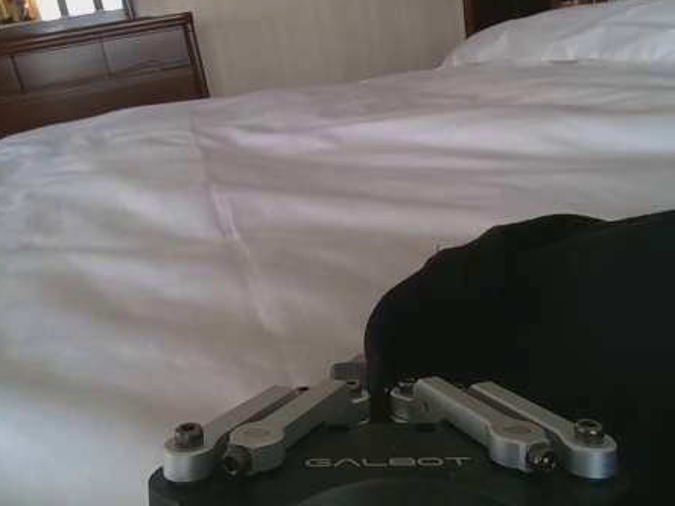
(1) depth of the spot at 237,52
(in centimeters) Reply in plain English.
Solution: The photo places the spot at 237,52 at a depth of 315.0 cm.
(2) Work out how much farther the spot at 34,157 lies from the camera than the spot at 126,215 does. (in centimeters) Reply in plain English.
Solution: Taking the spot at 126,215 as the reference, the spot at 34,157 is farther away by 42.3 cm.
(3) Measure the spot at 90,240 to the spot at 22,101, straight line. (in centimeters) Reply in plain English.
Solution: A string stretched from the spot at 90,240 to the spot at 22,101 would measure 239.6 cm.
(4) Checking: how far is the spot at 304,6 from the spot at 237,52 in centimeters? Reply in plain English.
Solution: The spot at 304,6 and the spot at 237,52 sit about 43.9 cm from each other.
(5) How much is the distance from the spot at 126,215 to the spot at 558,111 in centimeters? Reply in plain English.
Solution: The actual distance between the spot at 126,215 and the spot at 558,111 is close to 41.0 cm.
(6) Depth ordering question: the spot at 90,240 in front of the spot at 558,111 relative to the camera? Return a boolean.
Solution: True
